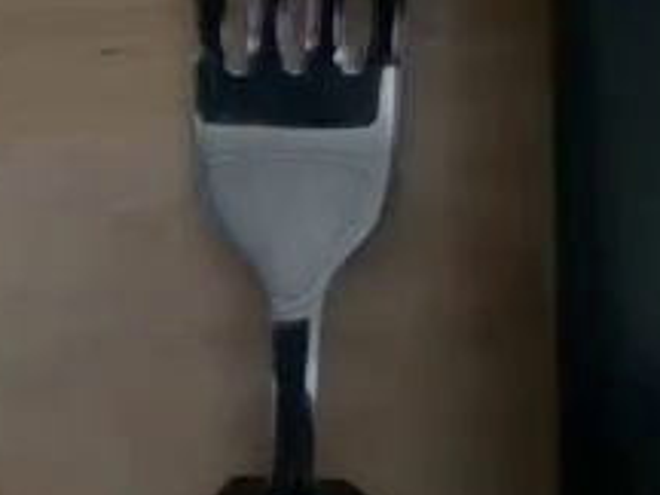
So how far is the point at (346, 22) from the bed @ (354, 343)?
Not in view
